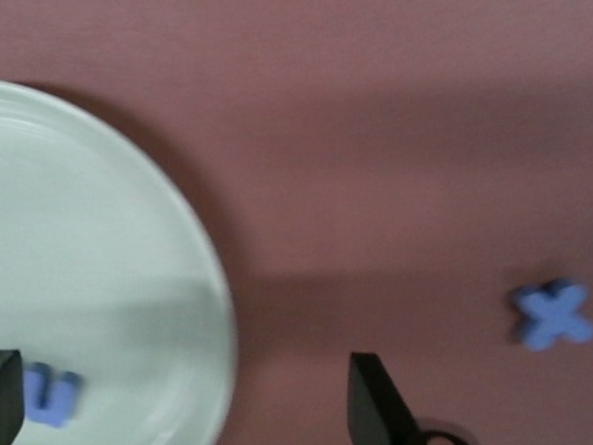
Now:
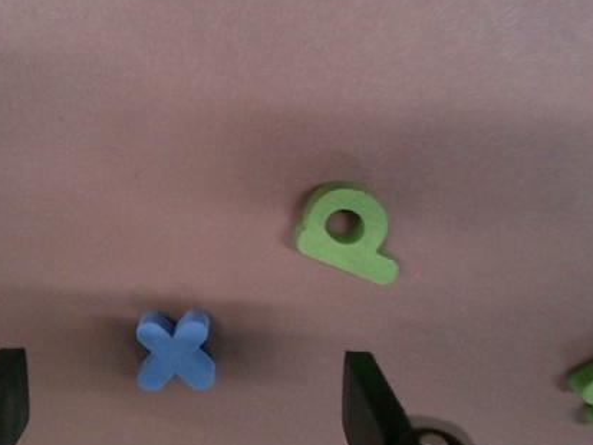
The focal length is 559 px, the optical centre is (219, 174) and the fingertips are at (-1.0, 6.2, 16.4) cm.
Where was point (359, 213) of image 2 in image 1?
out of view
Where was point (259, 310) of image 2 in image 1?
out of view
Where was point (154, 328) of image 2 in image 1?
[535, 298]
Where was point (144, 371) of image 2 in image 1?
[529, 334]
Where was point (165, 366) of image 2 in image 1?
[549, 328]
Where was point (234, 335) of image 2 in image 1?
out of view
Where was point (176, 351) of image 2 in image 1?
[558, 314]
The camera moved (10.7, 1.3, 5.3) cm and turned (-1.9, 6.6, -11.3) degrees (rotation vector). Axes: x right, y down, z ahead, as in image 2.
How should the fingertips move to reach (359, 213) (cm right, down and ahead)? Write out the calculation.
In image 1: out of view, so can't triangulate
Estimated depth: about 16.3 cm
Right of the camera = (x - centre x) * depth / focal length = (359 - 219) * 16.3 / 559 = 4.1 cm
Down from the camera = (y - centre y) * depth / focal length = (213 - 174) * 16.3 / 559 = 1.1 cm
From the fingertips = (right, down, depth) - fingertips = (4.1, 1.1, 16.3) - (-1.0, 6.2, 16.4) = (5.1, -5.1, -0.1) cm
Between the fingers? no
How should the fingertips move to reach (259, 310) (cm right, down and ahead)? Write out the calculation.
In image 1: out of view, so can't triangulate
Estimated depth: about 17.8 cm
Right of the camera = (x - centre x) * depth / focal length = (259 - 219) * 17.8 / 559 = 1.3 cm
Down from the camera = (y - centre y) * depth / focal length = (310 - 174) * 17.8 / 559 = 4.3 cm
From the fingertips = (right, down, depth) - fingertips = (1.3, 4.3, 17.8) - (-1.0, 6.2, 16.4) = (2.3, -1.9, 1.4) cm
Between the fingers? no
